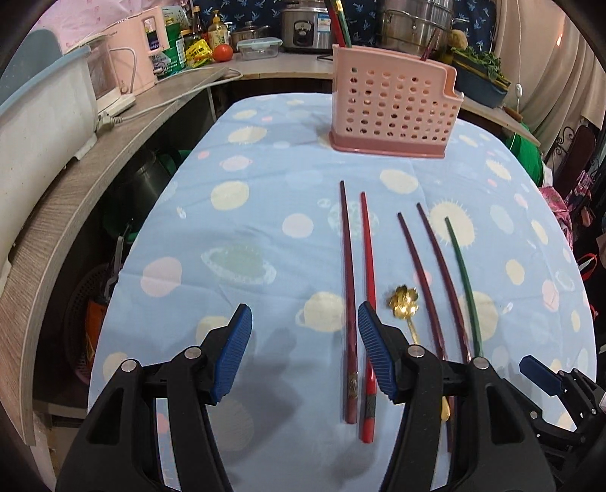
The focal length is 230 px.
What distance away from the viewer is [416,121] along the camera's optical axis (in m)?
0.255

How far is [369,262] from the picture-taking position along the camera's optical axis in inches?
7.87

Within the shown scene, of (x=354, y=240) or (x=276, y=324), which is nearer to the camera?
(x=276, y=324)

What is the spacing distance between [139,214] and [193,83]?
0.315m

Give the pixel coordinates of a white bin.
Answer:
(41, 113)

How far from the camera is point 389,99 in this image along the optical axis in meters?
0.231

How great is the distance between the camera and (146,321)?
16.6cm

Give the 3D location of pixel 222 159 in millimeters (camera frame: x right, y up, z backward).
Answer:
(-113, 119, -293)

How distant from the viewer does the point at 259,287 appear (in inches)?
7.44

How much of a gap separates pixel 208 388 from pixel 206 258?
0.159m

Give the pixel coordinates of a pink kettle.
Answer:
(139, 49)

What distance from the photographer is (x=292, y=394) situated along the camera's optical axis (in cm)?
14.1

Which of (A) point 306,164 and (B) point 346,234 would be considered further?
(A) point 306,164

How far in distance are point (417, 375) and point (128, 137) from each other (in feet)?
1.274

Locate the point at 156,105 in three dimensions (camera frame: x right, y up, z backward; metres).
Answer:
(-0.251, 0.239, -0.284)

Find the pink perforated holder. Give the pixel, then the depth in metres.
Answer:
(394,101), 0.233 metres

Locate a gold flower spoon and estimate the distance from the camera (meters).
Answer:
(403, 304), 0.171 meters

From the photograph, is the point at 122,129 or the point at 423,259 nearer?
the point at 423,259

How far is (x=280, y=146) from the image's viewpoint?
308mm

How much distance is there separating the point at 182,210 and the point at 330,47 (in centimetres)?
80.3

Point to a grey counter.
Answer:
(76, 197)

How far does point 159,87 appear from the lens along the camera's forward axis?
39.7 centimetres

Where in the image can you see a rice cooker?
[303,27]
